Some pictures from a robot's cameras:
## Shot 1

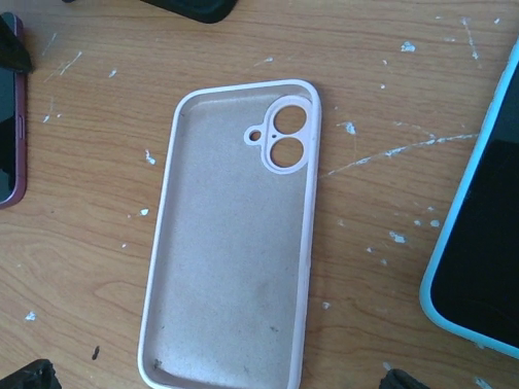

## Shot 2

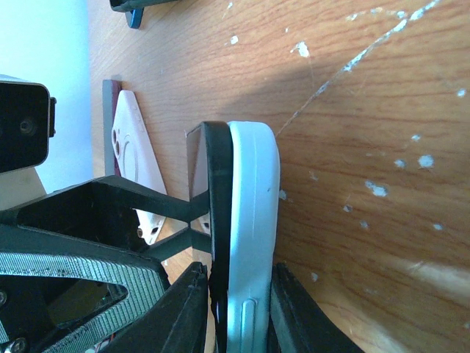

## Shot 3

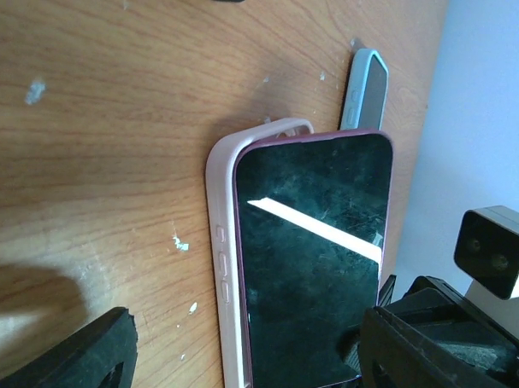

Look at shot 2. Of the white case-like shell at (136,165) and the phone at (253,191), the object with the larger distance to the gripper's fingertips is the white case-like shell.
